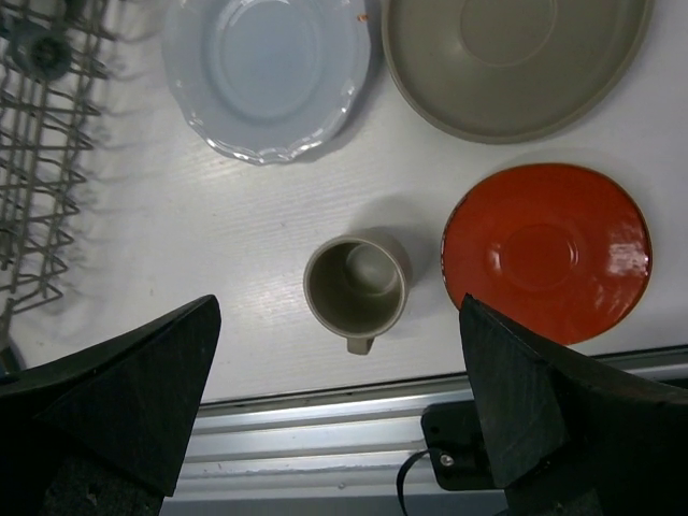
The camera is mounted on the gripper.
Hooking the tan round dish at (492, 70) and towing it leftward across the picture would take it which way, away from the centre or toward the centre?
toward the centre
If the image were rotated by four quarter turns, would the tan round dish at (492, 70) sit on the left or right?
right
